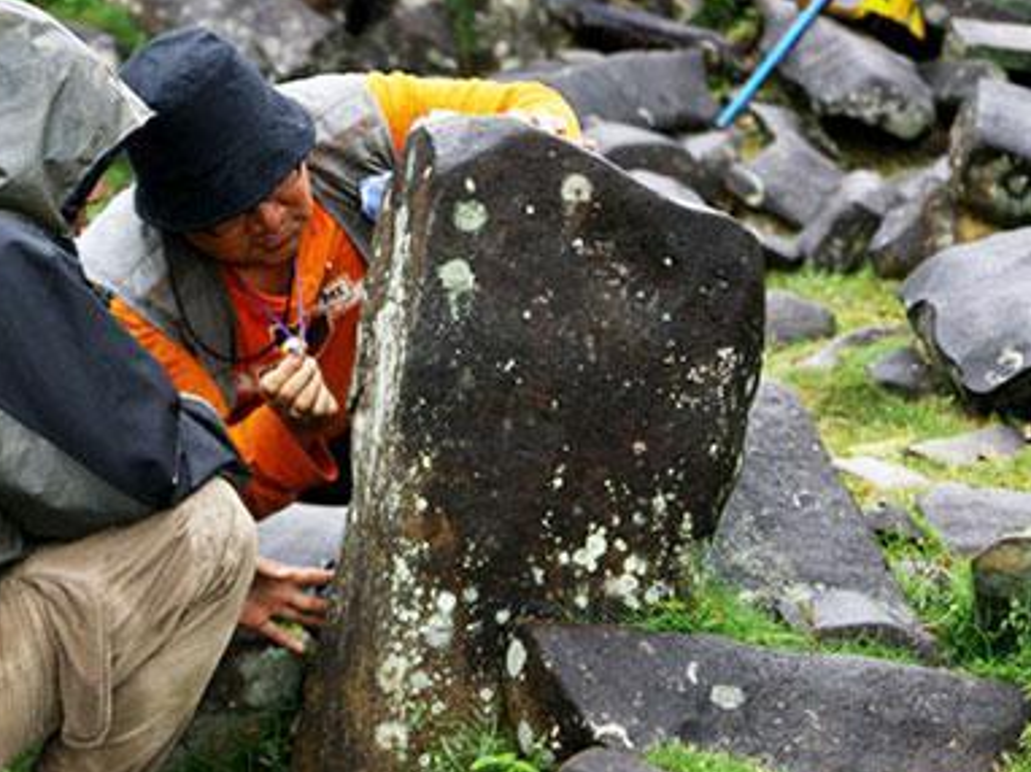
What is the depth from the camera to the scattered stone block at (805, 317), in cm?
889.1
